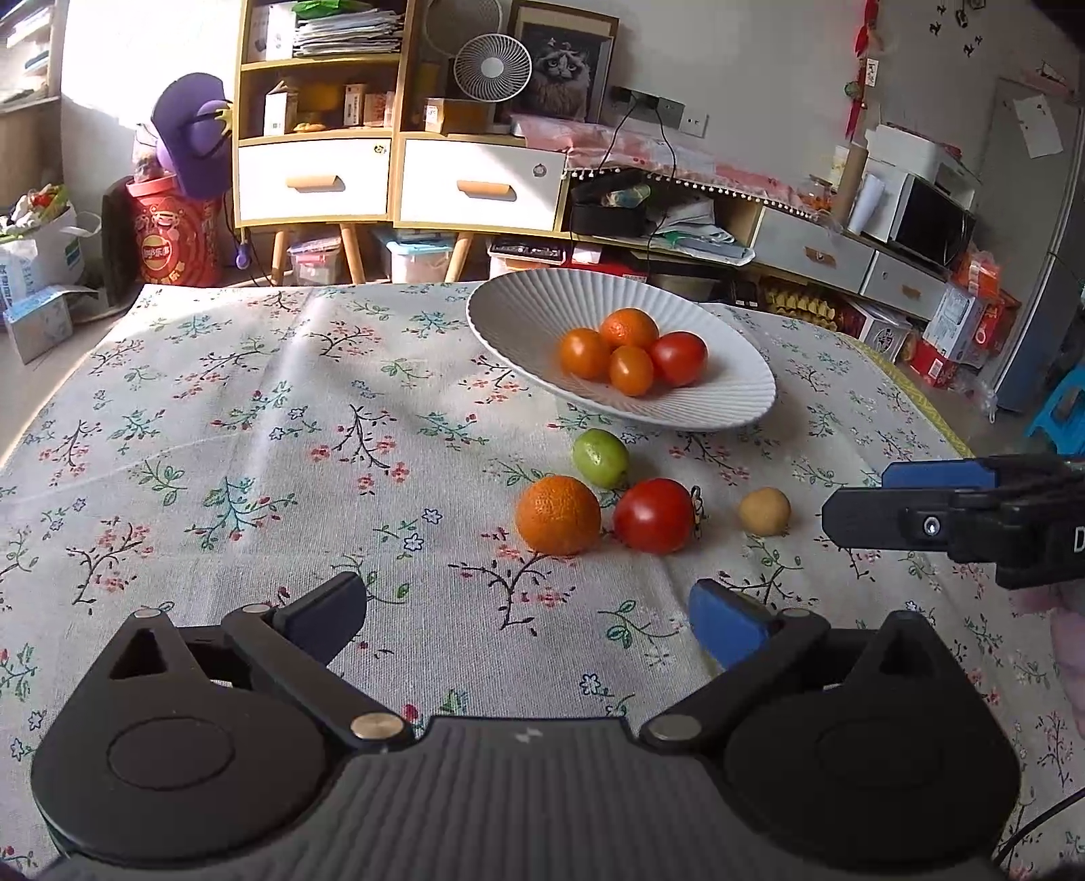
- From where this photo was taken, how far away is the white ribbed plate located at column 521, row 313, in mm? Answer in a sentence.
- In this image, the depth of the white ribbed plate located at column 521, row 313 is roughly 334 mm.
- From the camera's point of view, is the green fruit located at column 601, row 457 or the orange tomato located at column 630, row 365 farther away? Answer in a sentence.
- Ranking the orange tomato located at column 630, row 365 and the green fruit located at column 601, row 457 by depth, the farther comes out as the orange tomato.
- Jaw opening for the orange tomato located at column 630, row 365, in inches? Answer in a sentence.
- The real-world width of the orange tomato located at column 630, row 365 is close to 1.1 in.
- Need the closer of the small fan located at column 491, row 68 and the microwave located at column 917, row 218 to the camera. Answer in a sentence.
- Checking the small fan located at column 491, row 68 against the microwave located at column 917, row 218, the one with less depth is the small fan.
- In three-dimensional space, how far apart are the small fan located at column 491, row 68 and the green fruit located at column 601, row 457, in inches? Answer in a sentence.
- The straight-line distance between the small fan located at column 491, row 68 and the green fruit located at column 601, row 457 is 43.3 in.
